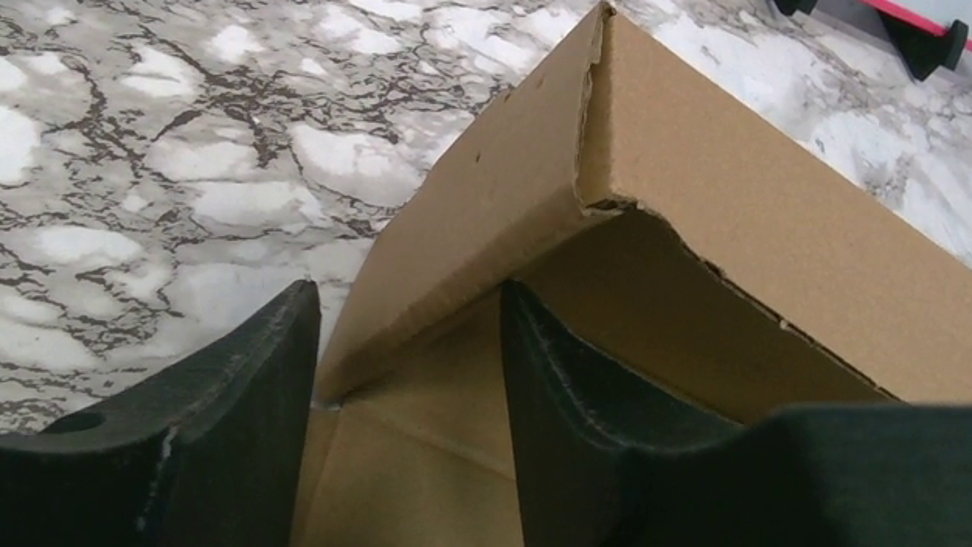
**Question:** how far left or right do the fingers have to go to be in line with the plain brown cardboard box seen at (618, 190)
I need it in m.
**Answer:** It comes to 0.034 m to the right.

